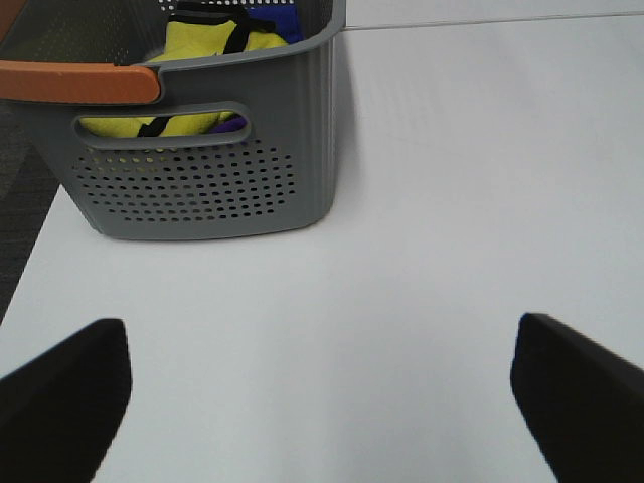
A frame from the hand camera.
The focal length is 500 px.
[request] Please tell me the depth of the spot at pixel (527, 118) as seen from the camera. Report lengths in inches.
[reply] 20.4
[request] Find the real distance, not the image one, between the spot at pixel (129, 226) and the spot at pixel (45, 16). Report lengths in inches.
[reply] 7.2
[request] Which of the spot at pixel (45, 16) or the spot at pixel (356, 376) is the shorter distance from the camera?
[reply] spot at pixel (356, 376)
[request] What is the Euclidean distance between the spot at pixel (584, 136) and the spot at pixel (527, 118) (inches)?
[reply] 2.2
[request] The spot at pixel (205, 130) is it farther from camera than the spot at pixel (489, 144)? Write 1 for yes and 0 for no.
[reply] 0
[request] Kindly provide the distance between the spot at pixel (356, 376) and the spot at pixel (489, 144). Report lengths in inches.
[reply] 10.8
